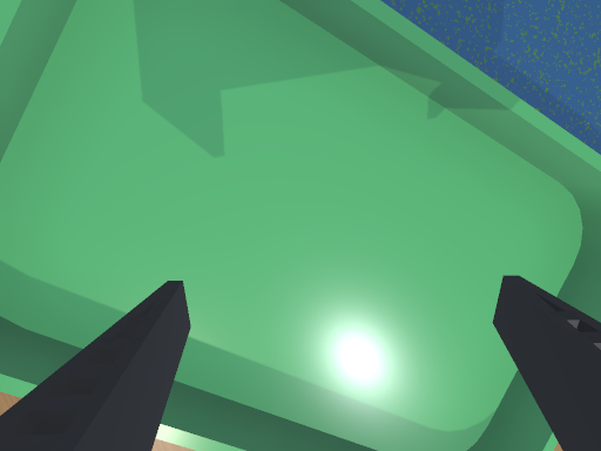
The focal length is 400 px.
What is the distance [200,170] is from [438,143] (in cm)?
12.4

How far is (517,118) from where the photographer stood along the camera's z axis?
182 mm

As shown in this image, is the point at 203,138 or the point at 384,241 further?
the point at 384,241

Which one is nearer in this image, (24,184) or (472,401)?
(24,184)

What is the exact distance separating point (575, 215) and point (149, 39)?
0.818 feet

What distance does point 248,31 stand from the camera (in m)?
0.18

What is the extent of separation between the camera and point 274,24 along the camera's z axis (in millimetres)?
185

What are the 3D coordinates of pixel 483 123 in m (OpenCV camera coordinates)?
(0.094, -0.052, 0.206)

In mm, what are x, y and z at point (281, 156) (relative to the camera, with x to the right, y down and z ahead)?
(-9, -33, 195)

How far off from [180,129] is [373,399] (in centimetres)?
17.7

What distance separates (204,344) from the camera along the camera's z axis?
0.20 m

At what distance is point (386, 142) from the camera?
0.674 ft

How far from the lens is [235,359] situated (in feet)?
0.67

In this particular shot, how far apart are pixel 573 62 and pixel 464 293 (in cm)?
14.3

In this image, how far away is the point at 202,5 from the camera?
177mm

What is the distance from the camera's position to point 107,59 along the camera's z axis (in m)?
0.17

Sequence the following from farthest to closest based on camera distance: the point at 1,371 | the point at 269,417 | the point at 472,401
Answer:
the point at 472,401 → the point at 269,417 → the point at 1,371
